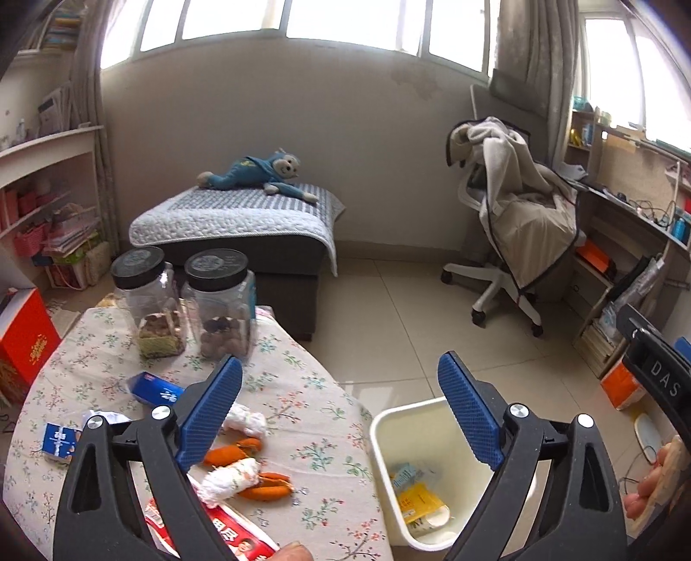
Which is nearest the camera out of the point at x=242, y=210 and the point at x=160, y=250?
The point at x=160, y=250
Which has the lower depth value, the point at x=221, y=488 or the point at x=546, y=176?
The point at x=221, y=488
Could you estimate how far the point at x=246, y=136 is from the camera, in cm?
97.4 cm
Which one is farther, camera-wise: the point at x=259, y=84 or the point at x=525, y=205?
The point at x=259, y=84
I'd like to know the distance between the point at x=242, y=210 and the point at x=221, y=488. Answer in cm.
61.0 cm
If you measured straight from the point at x=246, y=136 to the point at x=160, y=250 with a ruler, what would you get, in cm?
87.7 cm
dist the point at x=259, y=84 to the point at x=525, y=205, in cm?
113.8 cm
